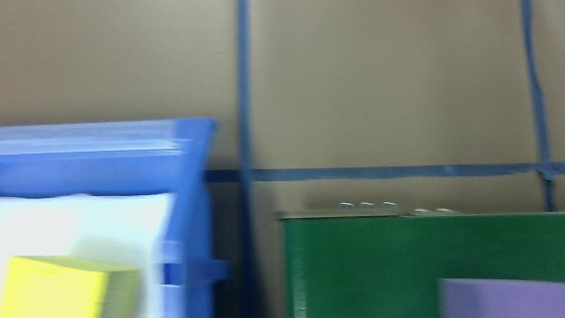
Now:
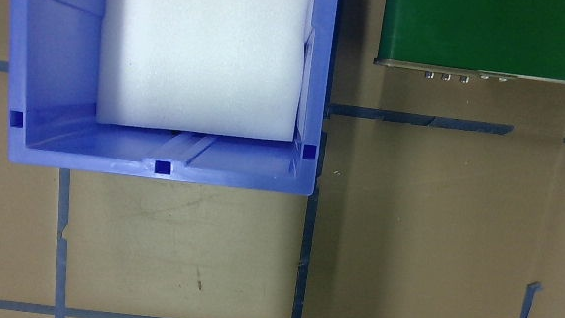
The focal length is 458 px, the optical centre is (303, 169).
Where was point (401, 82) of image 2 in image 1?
out of view
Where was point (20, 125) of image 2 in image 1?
out of view
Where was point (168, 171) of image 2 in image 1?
out of view
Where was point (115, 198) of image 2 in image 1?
out of view
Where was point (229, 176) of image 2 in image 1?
out of view
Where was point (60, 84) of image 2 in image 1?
out of view
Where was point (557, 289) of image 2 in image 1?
out of view
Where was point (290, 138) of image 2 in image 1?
out of view
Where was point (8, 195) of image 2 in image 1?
out of view
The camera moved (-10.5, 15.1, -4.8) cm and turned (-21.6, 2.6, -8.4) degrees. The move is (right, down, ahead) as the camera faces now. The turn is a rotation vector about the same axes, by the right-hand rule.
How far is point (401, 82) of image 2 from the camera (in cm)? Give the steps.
In image 1: out of view, so can't triangulate
Depth ≈ 43.0 cm
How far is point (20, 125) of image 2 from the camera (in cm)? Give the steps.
In image 1: out of view, so can't triangulate
Depth ≈ 29.7 cm
